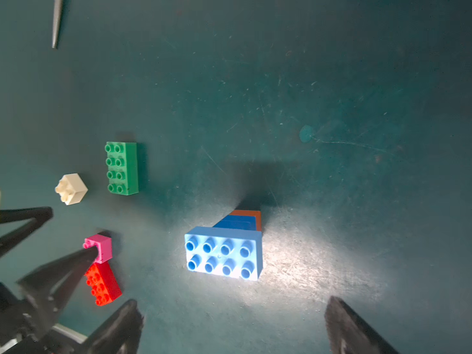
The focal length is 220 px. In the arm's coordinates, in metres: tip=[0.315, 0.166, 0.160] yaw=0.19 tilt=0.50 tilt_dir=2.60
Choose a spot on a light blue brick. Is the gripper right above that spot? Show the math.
Light blue brick: at (243, 242)
Spot straight below the gripper: (281, 221)
Gap right in the image ≈ -0.018 m
Gap up in the image ≈ 0.002 m
Image right, in the arm's axes = (cos(yaw), sin(yaw)) = (cos(0.19), sin(0.19)) = (0.982, 0.189)
Image up, in the arm's axes = (-sin(yaw), cos(yaw)) = (-0.189, 0.982)
Move = gap right * image right + gap up * image up = -0.018 * (0.982, 0.189) + 0.002 * (-0.189, 0.982) = (-0.018, -0.001) m
Goal = tip + move = (0.315, 0.166) + (-0.018, -0.001) = (0.297, 0.165) m
Distance to move = sqrt((-0.018)^2 + (-0.001)^2) = 0.018 m
Lined up (within 0.02 m)? 0.018 < 0.02, so yes
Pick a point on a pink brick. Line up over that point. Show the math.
Pink brick: at (106, 252)
Spot straight below the gripper: (281, 221)
Gap right in the image ≈ -0.263 m
Gap up in the image ≈ -0.076 m
Image right, in the arm's axes = (cos(yaw), sin(yaw)) = (cos(0.19), sin(0.19)) = (0.982, 0.189)
Image up, in the arm's axes = (-sin(yaw), cos(yaw)) = (-0.189, 0.982)
Move = gap right * image right + gap up * image up = -0.263 * (0.982, 0.189) + (-0.076) * (-0.189, 0.982) = (-0.244, -0.124) m
Goal = tip + move = (0.315, 0.166) + (-0.244, -0.124) = (0.071, 0.042) m
Distance to move = sqrt((-0.244)^2 + (-0.124)^2) = 0.274 m
Lined up already (within 0.02 m)? 0.274 >= 0.02, so no
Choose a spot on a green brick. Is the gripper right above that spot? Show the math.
Green brick: at (121, 161)
Spot straight below the gripper: (281, 221)
Gap right in the image ≈ -0.203 m
Gap up in the image ≈ 0.056 m
Image right, in the arm's axes = (cos(yaw), sin(yaw)) = (cos(0.19), sin(0.19)) = (0.982, 0.189)
Image up, in the arm's axes = (-sin(yaw), cos(yaw)) = (-0.189, 0.982)
Move = gap right * image right + gap up * image up = -0.203 * (0.982, 0.189) + 0.056 * (-0.189, 0.982) = (-0.210, 0.017) m
Goal = tip + move = (0.315, 0.166) + (-0.210, 0.017) = (0.105, 0.183) m
Distance to move = sqrt((-0.210)^2 + 0.017^2) = 0.211 m
Lined up (within 0.02 m)? 0.211 >= 0.02, so no
